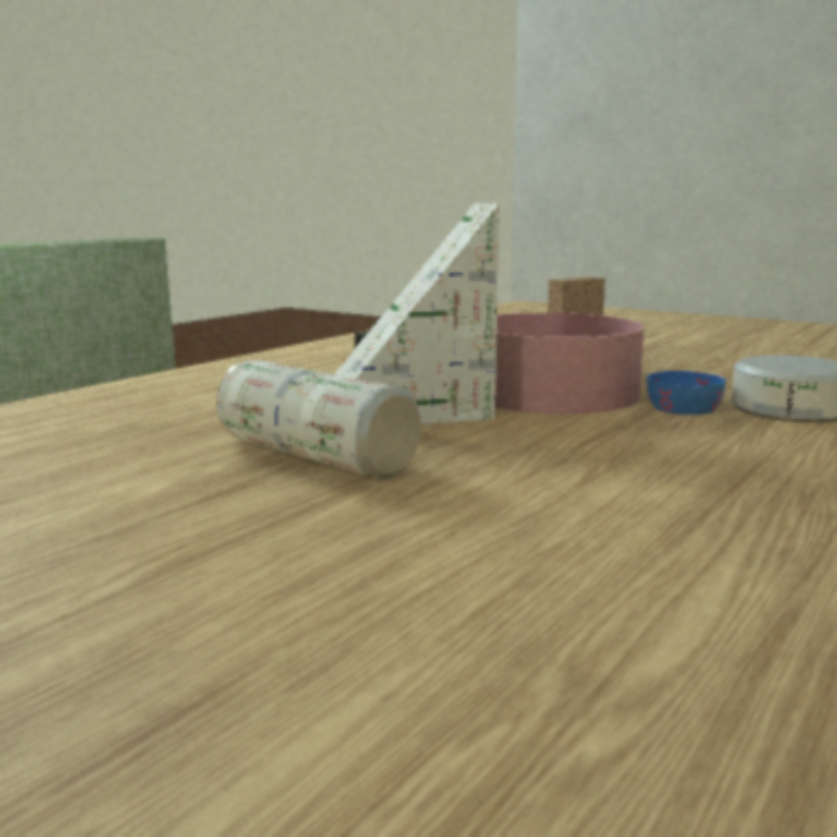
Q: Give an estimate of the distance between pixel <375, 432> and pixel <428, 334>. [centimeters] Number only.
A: 14.2
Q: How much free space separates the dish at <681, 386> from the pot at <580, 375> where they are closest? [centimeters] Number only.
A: 0.7
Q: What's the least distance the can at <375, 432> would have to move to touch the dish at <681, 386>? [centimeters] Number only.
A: 21.7
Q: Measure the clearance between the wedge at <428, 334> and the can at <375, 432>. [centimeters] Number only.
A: 1.9
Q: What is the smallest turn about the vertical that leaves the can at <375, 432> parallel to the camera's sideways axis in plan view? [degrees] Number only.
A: 41
